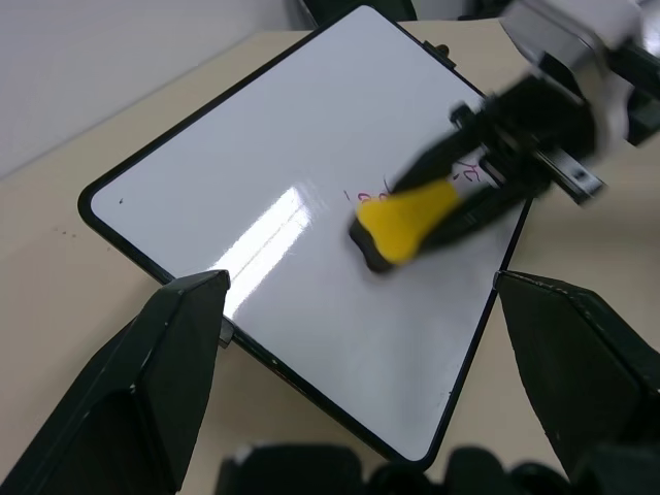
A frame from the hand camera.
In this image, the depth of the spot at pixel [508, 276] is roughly 0.101m.
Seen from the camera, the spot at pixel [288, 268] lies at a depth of 0.201m.
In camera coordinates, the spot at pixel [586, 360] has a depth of 0.070m.
